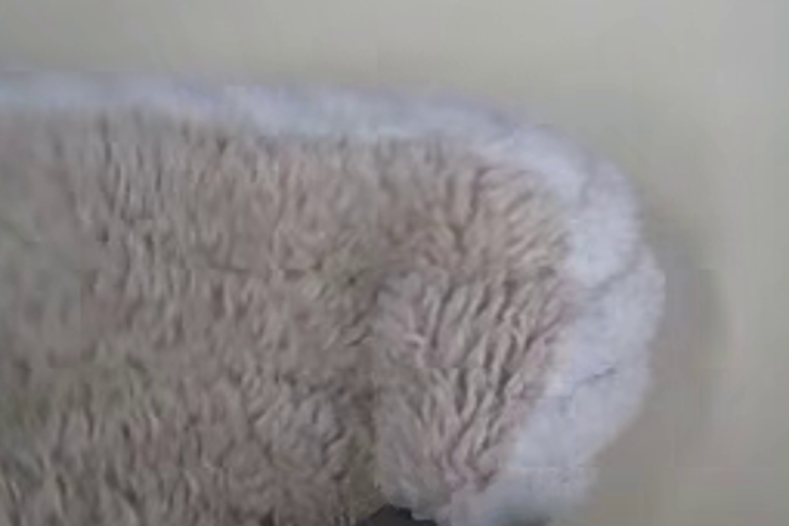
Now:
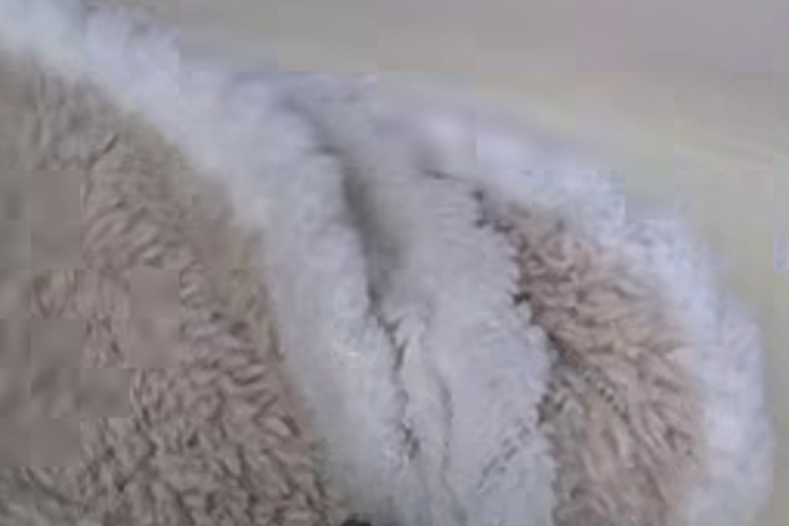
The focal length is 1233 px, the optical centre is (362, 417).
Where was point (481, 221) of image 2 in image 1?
moved
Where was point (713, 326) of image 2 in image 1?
moved
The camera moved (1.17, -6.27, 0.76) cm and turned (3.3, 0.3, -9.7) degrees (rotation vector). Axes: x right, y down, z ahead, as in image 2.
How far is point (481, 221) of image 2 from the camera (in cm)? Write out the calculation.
Match in image 1: it moved, so can't triangulate
Depth by eye: about 9.9 cm
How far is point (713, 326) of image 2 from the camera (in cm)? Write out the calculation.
Match in image 1: it moved, so can't triangulate
Depth by eye: about 10.0 cm
